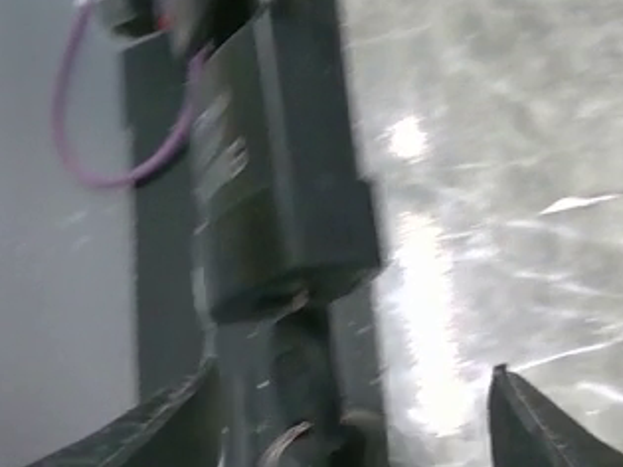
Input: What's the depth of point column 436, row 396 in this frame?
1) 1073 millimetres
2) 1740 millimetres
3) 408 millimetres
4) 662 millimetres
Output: 3)
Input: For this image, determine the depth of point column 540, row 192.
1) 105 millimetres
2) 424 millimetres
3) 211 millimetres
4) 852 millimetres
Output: 2)
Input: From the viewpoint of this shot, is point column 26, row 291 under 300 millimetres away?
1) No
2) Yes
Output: 1)
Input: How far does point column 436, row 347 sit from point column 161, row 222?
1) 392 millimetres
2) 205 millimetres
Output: 2)
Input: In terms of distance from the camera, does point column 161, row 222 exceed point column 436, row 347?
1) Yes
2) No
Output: 1)
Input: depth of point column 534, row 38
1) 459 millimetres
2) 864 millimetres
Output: 1)
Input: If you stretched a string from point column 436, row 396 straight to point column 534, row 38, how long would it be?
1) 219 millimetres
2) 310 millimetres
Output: 1)
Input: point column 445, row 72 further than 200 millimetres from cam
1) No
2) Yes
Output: 2)
